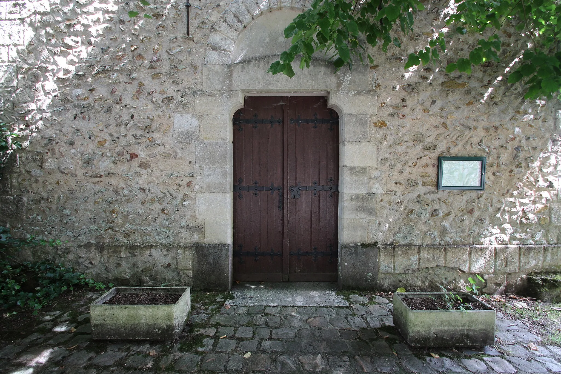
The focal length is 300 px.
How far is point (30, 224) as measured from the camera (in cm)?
344

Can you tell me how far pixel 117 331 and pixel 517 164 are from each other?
4.28 metres

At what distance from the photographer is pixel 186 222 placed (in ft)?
11.1

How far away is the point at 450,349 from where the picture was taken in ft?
7.77

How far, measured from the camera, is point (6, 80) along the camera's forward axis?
3.37 m

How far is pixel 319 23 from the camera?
2.52 metres

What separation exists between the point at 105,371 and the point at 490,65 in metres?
4.53

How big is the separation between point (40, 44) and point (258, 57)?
243 cm

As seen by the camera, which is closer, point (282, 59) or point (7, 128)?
point (282, 59)

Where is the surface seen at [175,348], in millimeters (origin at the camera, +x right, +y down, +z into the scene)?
(-822, 1264, 2355)

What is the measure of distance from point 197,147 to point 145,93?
83 cm

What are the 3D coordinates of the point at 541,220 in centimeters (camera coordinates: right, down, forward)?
(292, 37, 337)

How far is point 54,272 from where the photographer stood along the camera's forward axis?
337 cm

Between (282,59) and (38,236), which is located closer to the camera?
(282,59)

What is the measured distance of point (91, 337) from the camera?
8.08 feet

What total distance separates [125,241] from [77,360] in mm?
1408

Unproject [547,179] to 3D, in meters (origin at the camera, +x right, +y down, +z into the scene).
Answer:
(2.98, -0.09, 3.36)

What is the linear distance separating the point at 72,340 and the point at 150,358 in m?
0.76

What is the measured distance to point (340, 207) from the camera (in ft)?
11.4

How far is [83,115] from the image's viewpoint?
3367mm
